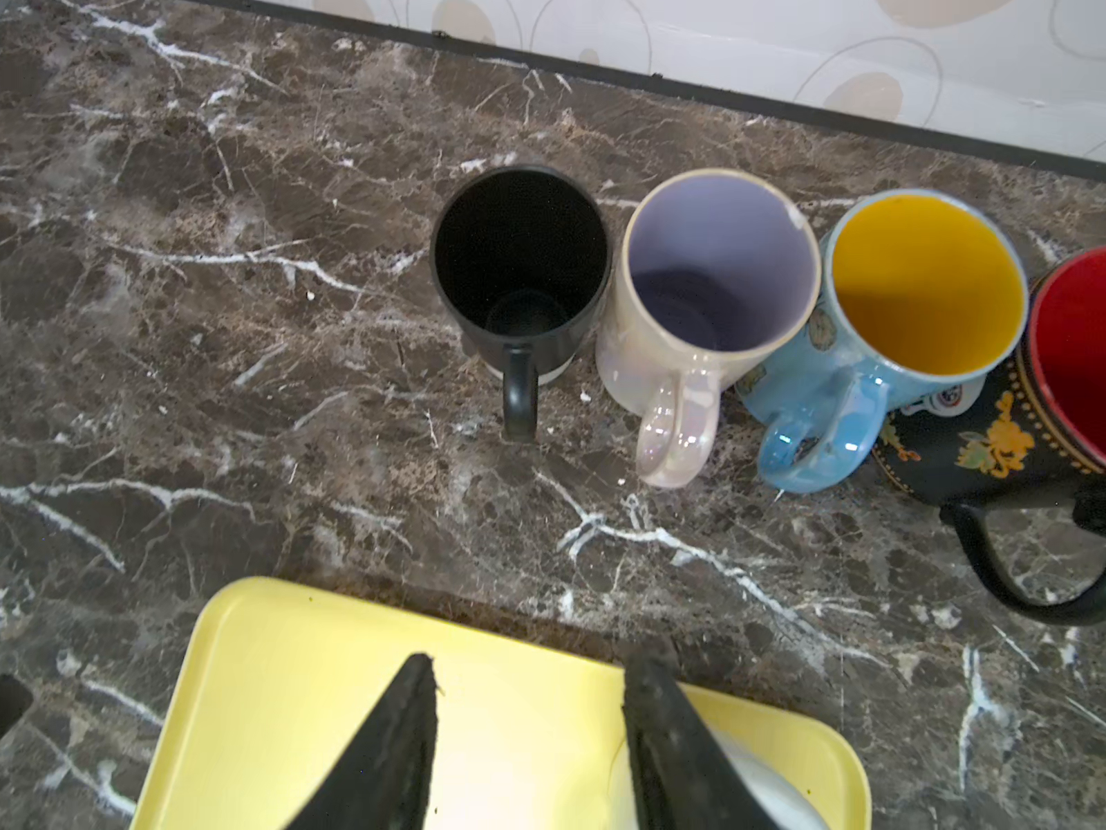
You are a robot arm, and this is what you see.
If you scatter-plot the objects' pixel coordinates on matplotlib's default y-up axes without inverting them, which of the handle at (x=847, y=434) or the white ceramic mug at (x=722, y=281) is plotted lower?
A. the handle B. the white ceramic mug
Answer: B
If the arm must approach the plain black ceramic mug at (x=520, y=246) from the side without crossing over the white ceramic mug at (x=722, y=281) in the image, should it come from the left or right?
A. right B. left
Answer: B
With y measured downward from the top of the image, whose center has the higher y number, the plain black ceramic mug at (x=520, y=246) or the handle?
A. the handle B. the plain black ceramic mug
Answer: A
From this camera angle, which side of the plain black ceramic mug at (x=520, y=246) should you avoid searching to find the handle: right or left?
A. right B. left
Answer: B
